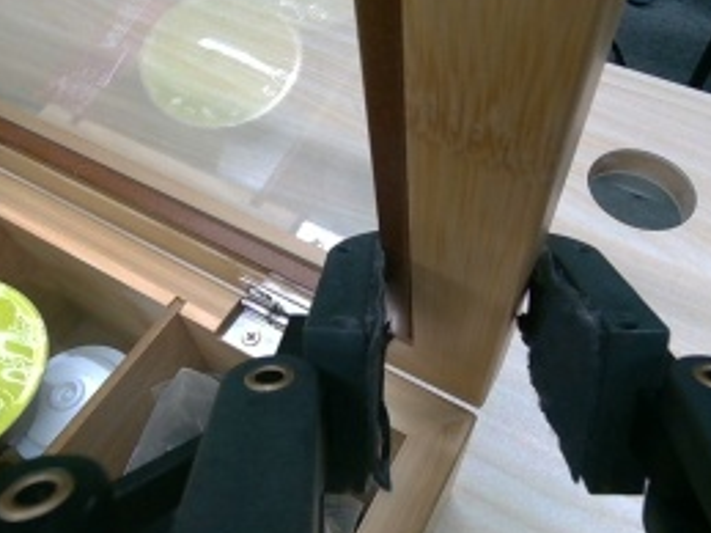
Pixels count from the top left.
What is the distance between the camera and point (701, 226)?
25 cm.
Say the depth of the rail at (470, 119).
7 cm.
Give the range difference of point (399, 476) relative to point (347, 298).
5 cm.
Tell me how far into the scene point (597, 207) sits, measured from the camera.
26 cm.
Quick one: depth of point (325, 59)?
33 cm.
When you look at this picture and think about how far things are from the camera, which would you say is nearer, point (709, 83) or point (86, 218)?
Point (86, 218).
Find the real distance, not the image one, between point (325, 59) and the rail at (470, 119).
28 cm.
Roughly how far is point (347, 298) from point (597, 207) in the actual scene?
22 cm.
